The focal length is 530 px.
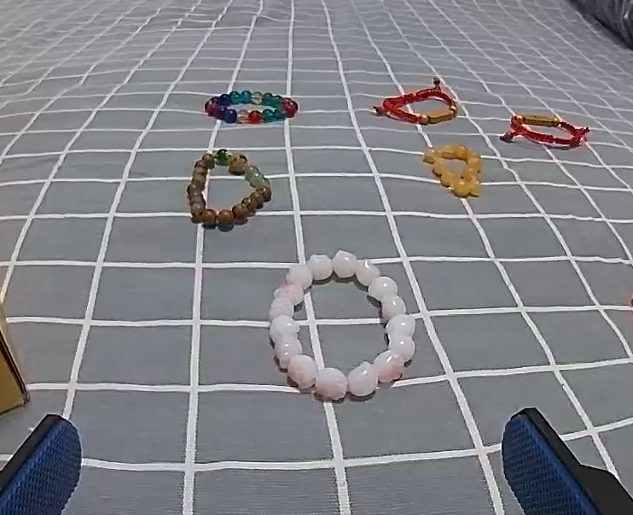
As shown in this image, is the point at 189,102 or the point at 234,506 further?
the point at 189,102

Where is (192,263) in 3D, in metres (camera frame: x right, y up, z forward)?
(-0.059, -0.003, 0.246)

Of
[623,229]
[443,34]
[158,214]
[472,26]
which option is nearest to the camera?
[158,214]

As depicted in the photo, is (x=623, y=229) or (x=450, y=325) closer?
(x=450, y=325)

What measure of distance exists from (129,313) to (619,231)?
0.29 meters

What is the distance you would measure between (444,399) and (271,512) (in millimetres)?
78

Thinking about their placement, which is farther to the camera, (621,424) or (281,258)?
(281,258)

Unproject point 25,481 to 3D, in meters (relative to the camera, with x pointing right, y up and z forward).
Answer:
(-0.053, -0.041, 0.079)

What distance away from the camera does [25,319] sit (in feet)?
0.69

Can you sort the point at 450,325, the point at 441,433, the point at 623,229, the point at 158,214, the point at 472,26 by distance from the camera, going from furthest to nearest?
the point at 472,26 → the point at 623,229 → the point at 158,214 → the point at 450,325 → the point at 441,433

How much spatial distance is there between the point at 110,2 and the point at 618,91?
0.77 meters

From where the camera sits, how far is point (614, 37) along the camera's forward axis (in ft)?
2.72

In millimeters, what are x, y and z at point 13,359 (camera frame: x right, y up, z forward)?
(-111, -37, 167)

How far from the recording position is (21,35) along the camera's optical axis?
61.8 centimetres

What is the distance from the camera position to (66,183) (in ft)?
0.95

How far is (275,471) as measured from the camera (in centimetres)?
16.2

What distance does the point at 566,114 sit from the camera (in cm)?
44.7

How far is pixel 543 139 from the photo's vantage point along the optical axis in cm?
37.6

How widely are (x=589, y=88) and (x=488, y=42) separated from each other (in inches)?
6.99

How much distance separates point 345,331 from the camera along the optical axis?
0.22m

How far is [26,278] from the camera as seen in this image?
9.06 inches

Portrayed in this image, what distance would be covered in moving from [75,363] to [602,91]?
2.013 feet

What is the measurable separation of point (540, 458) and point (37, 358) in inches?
7.57
